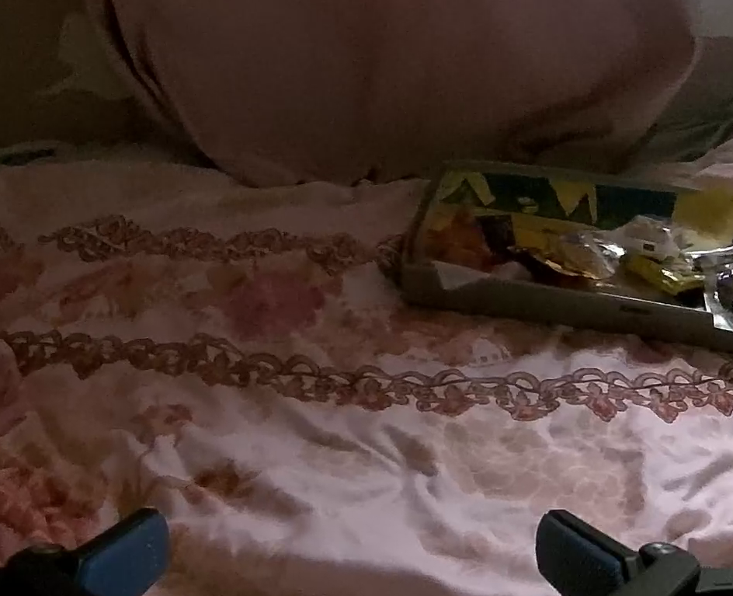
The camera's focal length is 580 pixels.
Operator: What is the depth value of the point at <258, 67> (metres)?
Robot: I'd estimate 0.713 metres.
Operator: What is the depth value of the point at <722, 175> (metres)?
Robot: I'd estimate 0.595 metres.
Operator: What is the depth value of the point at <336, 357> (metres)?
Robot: I'd estimate 0.374 metres.
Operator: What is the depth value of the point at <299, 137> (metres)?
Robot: I'd estimate 0.756 metres.
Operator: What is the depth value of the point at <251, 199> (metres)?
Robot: I'd estimate 0.585 metres.
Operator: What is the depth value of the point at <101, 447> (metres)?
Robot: I'd estimate 0.275 metres.
